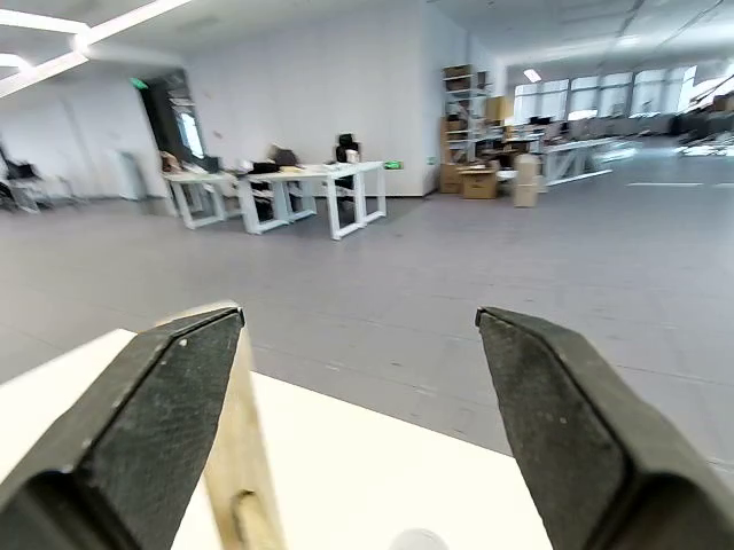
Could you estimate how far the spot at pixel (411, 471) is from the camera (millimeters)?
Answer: 348 mm
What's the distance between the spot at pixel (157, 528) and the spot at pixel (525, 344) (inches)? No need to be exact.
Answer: 3 in
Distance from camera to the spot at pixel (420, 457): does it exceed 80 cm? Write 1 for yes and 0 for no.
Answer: 0
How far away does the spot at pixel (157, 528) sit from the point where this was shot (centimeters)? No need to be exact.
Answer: 6 cm
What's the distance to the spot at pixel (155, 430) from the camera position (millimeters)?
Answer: 63 mm
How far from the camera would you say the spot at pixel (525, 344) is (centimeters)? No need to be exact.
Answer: 8 cm
